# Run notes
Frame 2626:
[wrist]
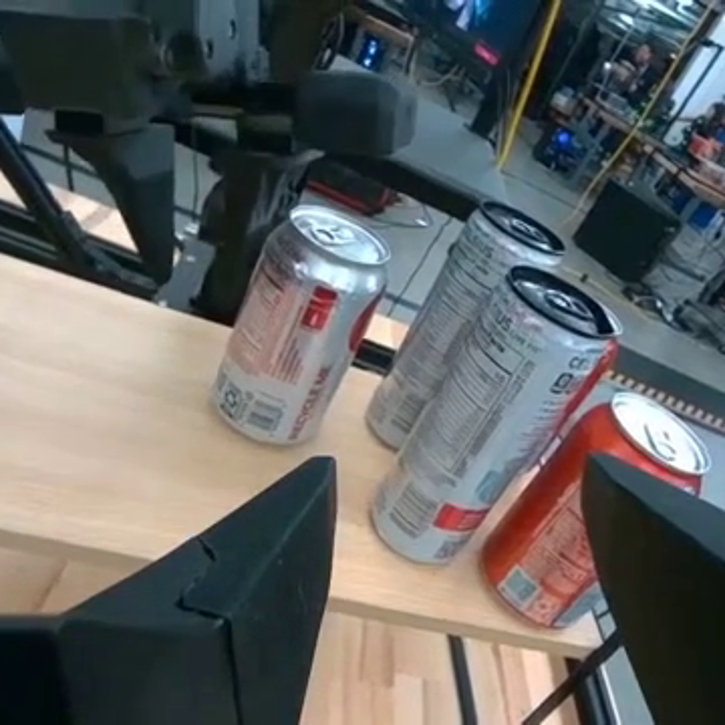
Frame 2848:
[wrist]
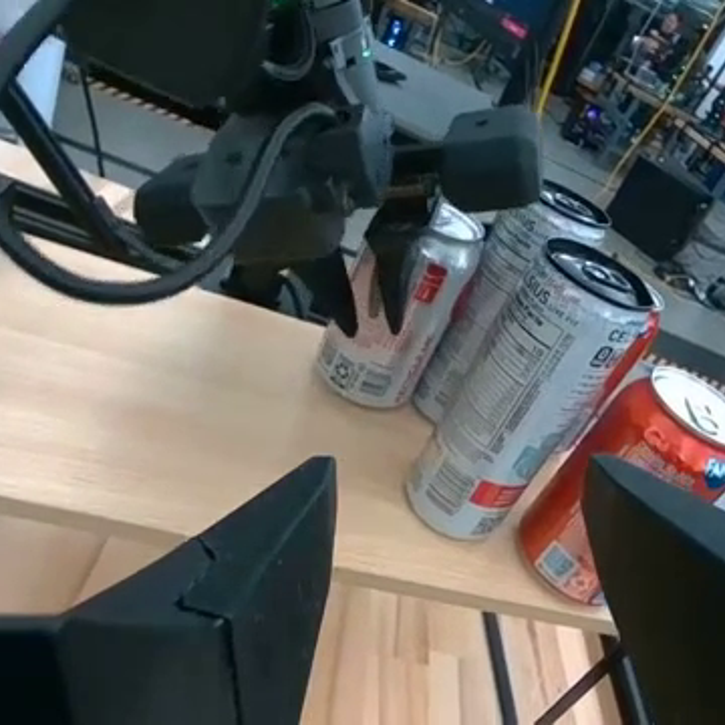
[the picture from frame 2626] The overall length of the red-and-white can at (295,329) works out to 13.5 centimetres.
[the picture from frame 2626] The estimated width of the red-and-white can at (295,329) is 6.5 centimetres.
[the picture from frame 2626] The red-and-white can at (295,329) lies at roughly 33.0 centimetres from the camera.
